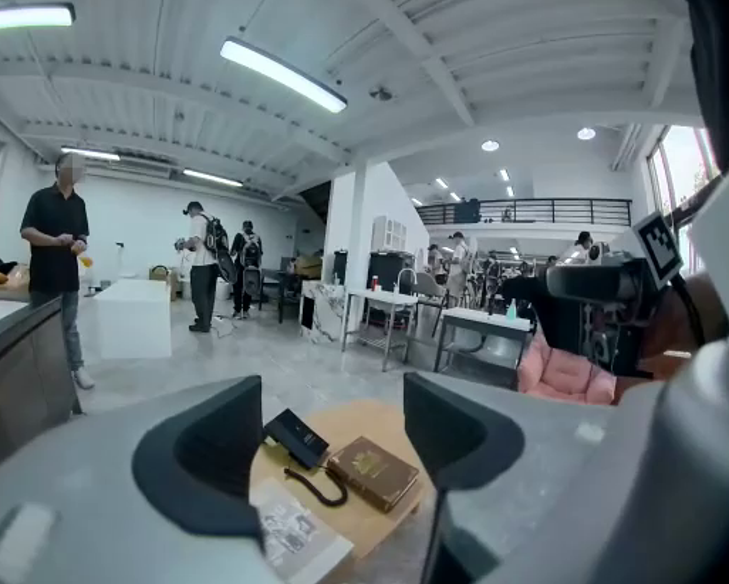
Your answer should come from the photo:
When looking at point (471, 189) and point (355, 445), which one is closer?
point (355, 445)

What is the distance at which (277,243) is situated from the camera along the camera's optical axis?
5.179 meters

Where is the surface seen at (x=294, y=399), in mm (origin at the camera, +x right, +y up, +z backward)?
(-517, -852, -1516)

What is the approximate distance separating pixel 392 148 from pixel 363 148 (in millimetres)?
554

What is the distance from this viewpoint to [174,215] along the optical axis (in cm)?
324.2

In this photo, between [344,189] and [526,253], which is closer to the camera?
[344,189]

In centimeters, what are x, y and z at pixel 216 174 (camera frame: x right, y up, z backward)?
(-297.2, 240.6, -330.6)

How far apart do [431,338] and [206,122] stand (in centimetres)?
416.9

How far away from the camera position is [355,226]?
2.850 metres

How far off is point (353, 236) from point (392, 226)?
1877 millimetres

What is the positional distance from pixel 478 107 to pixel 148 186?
572.5cm

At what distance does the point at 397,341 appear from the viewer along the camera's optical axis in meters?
2.647

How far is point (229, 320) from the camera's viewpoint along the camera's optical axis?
2.980 m

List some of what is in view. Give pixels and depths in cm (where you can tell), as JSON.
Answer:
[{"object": "telephone", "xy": [296, 439], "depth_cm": 57.3}, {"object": "brown book", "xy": [370, 472]}, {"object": "booklet", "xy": [293, 537]}]

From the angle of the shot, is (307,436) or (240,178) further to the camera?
(240,178)

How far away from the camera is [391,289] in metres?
2.923

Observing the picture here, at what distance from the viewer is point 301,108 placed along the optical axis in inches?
74.30

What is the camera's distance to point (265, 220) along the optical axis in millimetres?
4825
